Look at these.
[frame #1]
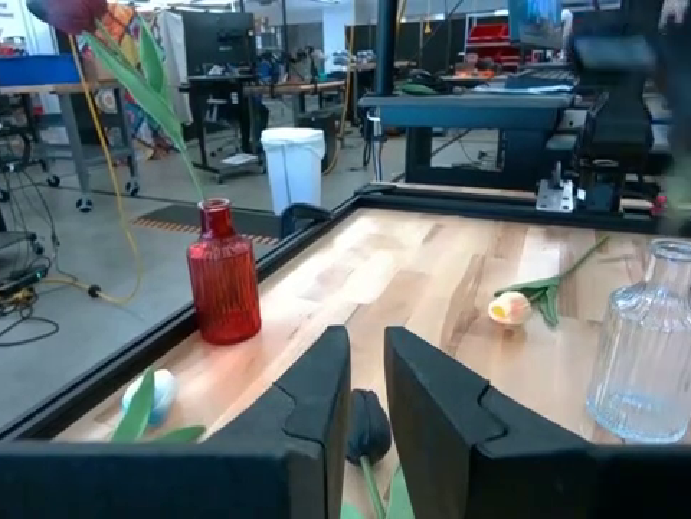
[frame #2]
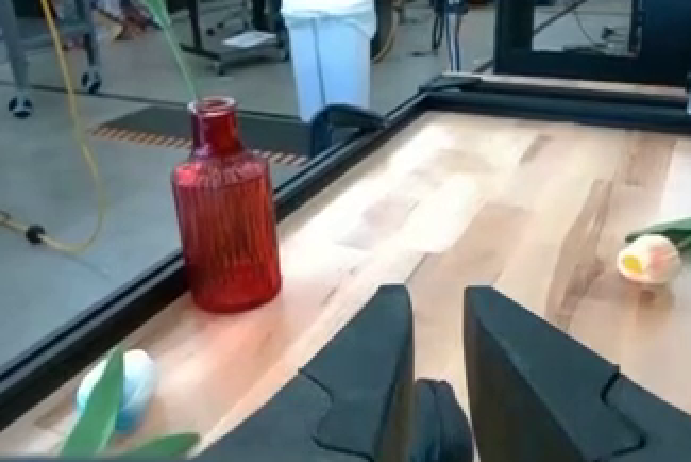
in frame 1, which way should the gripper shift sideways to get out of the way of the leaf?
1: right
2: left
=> 1
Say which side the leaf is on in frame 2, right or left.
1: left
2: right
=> 1
